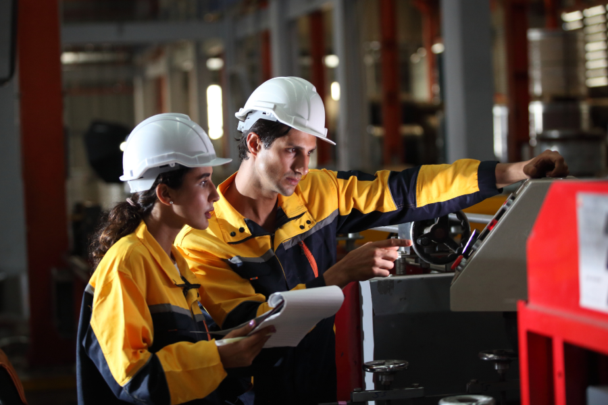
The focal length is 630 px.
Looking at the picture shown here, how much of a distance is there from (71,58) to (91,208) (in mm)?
15180

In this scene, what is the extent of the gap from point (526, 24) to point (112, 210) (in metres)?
7.49

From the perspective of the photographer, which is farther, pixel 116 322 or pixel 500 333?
pixel 500 333

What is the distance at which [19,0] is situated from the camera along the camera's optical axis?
17.1ft

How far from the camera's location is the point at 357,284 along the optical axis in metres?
2.21

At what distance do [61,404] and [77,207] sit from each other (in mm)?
2361

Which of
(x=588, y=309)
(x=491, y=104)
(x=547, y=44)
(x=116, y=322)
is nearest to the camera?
(x=588, y=309)

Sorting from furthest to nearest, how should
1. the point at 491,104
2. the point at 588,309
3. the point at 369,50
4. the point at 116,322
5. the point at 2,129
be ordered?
the point at 369,50, the point at 491,104, the point at 2,129, the point at 116,322, the point at 588,309

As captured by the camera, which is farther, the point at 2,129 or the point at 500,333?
the point at 2,129

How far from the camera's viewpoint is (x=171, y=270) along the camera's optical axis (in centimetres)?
154

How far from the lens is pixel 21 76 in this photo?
521cm

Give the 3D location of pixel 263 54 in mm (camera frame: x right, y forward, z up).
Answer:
(-819, 12547, 2970)

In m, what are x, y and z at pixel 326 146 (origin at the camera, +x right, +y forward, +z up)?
(0.46, 12.65, 1.14)

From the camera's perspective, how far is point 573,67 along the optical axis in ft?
27.5

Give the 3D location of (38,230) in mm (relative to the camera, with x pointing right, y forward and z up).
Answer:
(-2240, 5277, -236)

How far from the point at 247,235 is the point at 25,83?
4092 millimetres

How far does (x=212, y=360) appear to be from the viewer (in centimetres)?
144

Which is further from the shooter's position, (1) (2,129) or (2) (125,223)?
(1) (2,129)

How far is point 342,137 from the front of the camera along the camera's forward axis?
9109 millimetres

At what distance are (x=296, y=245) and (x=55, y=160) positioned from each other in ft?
12.9

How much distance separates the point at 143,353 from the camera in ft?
4.55

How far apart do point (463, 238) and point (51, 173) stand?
4132 mm

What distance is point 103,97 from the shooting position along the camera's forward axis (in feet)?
69.7
